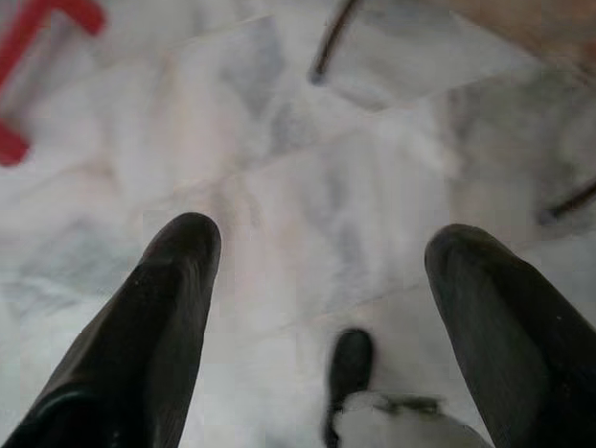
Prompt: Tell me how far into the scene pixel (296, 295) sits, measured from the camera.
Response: 0.629m

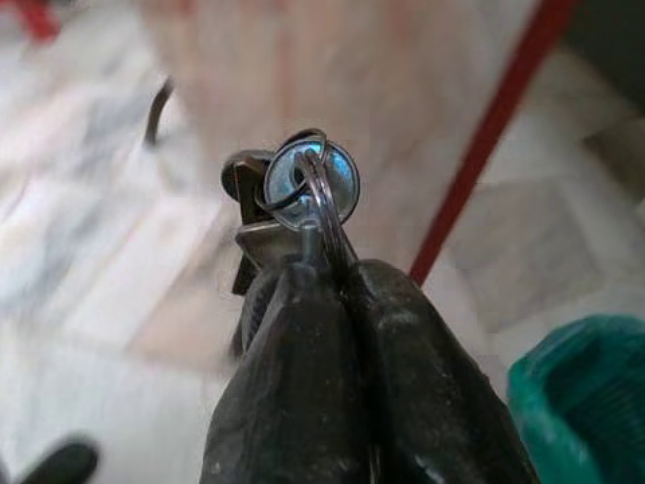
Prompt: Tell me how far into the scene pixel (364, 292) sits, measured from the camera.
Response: 0.077m

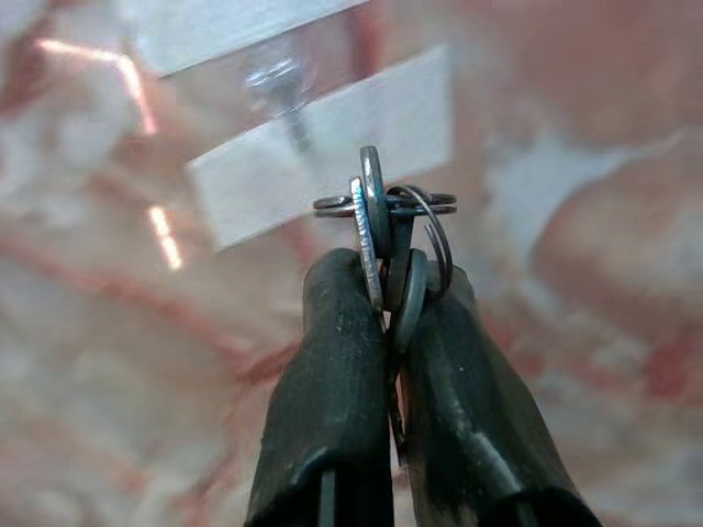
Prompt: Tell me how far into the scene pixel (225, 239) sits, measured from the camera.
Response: 0.171m

